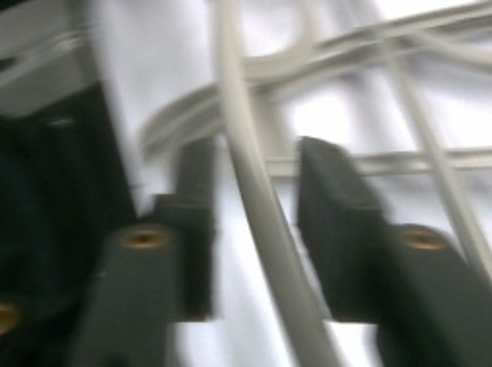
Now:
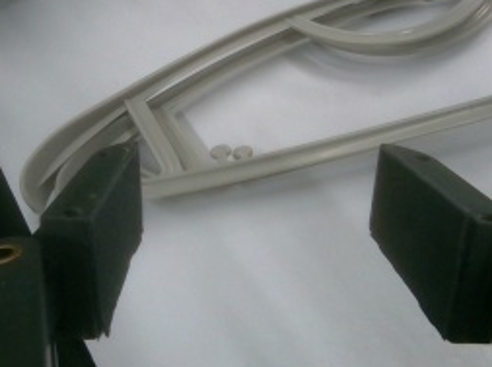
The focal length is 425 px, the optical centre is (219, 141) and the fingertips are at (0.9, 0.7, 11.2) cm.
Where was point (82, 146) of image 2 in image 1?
[189, 120]
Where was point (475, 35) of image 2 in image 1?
out of view
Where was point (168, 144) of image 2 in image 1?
[262, 130]
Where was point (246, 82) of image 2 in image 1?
[350, 82]
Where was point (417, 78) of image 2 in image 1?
out of view
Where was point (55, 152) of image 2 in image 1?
[166, 121]
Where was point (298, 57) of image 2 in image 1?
[411, 64]
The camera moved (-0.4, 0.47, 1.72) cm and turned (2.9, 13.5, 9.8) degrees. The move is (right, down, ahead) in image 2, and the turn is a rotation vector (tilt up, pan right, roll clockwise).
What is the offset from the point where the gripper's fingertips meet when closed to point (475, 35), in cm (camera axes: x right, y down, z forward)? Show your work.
Same point in image 1: out of view, so can't triangulate
Estimated depth ≈ 24.0 cm
Right of the camera = (x - centre x) × depth / focal length = (475 - 219) × 24.0 / 425 = 14.5 cm
Down from the camera = (y - centre y) × depth / focal length = (35 - 141) × 24.0 / 425 = -6.0 cm
Offset = (right, down, depth) - fingertips = (14.5, -6.0, 24.0) - (0.9, 0.7, 11.2) = (13.6, -6.7, 12.8) cm
Would closing now pinch that exact spot? no
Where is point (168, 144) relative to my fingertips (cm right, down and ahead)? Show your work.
Same point in image 1: (262, 130)
Lens distortion: small
With the camera's turn undone = (262, 130) rotated by (-2.9, -13.5, -9.8) degrees = (161, 153)
Parallax in y = 153 - 144 = 9 px, too small to triangulate
Estimated depth ≈ 21.5 cm
Right of the camera = (x - centre x) × depth / focal length = (168 - 219) × 21.5 / 425 = -2.6 cm
Down from the camera = (y - centre y) × depth / focal length = (144 - 141) × 21.5 / 425 = 0.2 cm
Offset = (right, down, depth) - fingertips = (-2.6, 0.2, 21.5) - (0.9, 0.7, 11.2) = (-3.5, -0.5, 10.3) cm
Would closing now pinch that exact spot? no
